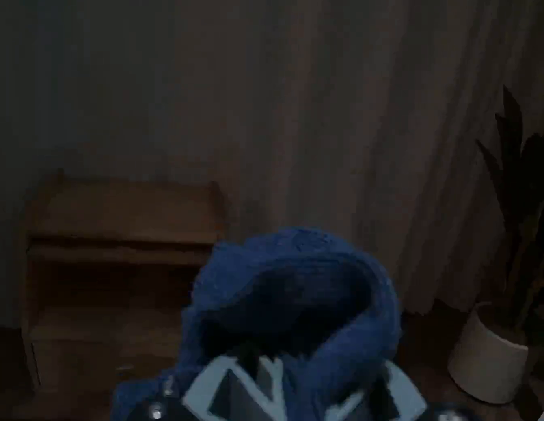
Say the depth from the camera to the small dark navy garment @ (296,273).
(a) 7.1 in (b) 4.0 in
b
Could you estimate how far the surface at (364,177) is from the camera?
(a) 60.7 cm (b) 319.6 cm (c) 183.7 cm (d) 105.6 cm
d
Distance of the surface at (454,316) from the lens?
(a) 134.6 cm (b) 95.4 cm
a
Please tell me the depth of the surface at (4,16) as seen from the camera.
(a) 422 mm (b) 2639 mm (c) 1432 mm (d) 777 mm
d
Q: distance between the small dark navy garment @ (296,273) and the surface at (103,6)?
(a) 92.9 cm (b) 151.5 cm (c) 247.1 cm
a
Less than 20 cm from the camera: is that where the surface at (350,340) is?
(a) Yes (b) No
a
